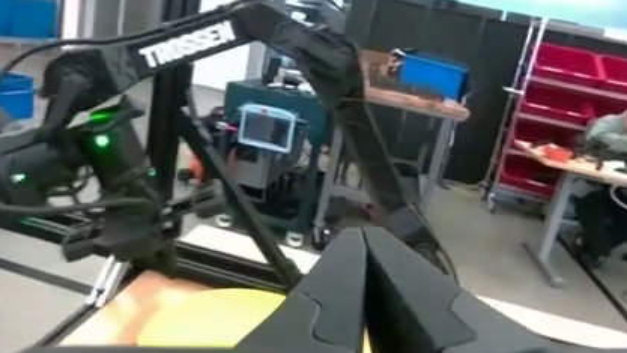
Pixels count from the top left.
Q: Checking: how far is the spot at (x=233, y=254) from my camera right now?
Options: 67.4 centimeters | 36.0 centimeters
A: 67.4 centimeters
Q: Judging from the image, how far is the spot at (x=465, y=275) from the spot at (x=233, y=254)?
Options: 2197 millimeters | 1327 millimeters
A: 2197 millimeters
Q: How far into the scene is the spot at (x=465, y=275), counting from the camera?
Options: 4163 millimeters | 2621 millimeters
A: 2621 millimeters
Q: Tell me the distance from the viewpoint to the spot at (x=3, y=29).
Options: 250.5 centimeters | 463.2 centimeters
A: 250.5 centimeters
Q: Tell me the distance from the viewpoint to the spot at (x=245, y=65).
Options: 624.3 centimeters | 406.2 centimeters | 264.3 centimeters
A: 406.2 centimeters
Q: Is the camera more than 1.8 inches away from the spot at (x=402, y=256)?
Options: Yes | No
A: Yes
